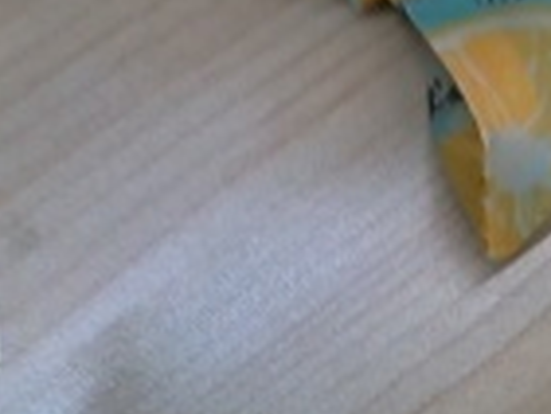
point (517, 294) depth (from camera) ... 0.14 m
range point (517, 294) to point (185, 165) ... 0.06 m
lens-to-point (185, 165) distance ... 0.15 m
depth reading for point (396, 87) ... 0.15 m
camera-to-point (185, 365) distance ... 0.14 m
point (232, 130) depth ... 0.15 m
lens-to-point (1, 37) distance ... 0.16 m
